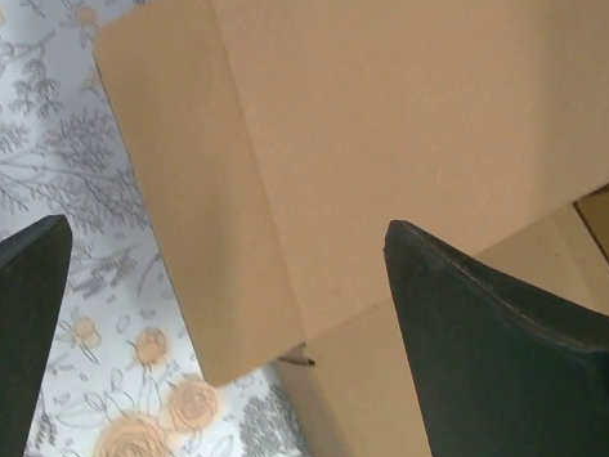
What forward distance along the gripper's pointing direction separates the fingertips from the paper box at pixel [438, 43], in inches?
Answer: 5.4
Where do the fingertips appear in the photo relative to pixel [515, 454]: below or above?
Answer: above
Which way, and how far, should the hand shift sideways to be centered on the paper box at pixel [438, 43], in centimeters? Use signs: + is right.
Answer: 10.1
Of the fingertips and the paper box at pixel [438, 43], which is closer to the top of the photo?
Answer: the paper box at pixel [438, 43]
